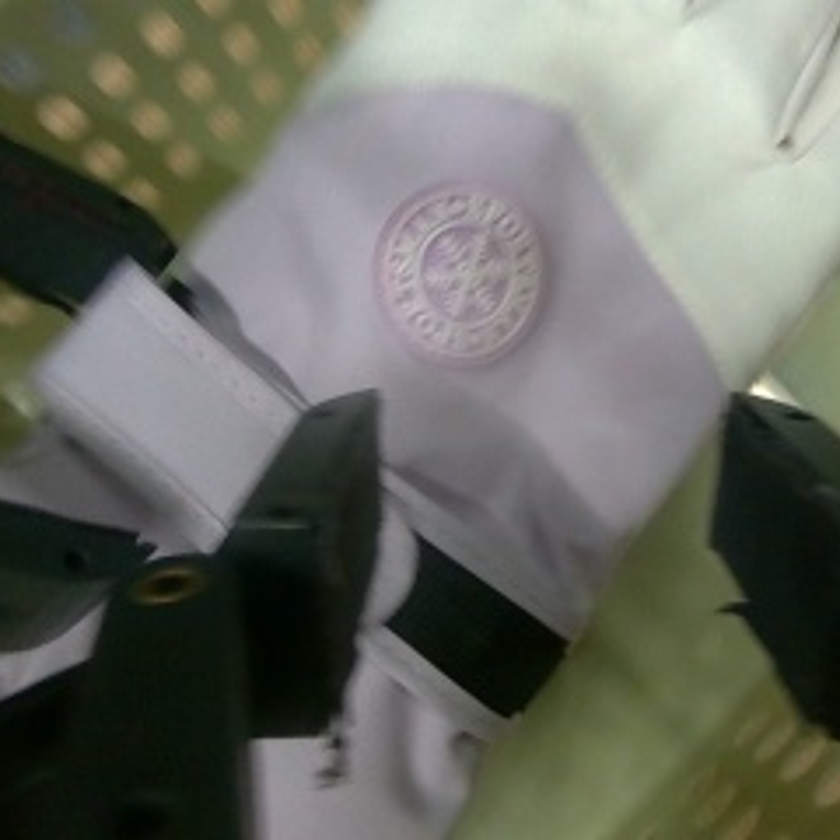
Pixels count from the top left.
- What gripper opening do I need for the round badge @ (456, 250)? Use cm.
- 2.6 cm.
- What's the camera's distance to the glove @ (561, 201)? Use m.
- 0.124 m.
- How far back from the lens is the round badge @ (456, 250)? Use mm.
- 122 mm.
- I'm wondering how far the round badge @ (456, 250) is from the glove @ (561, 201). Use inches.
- 0.8 in.
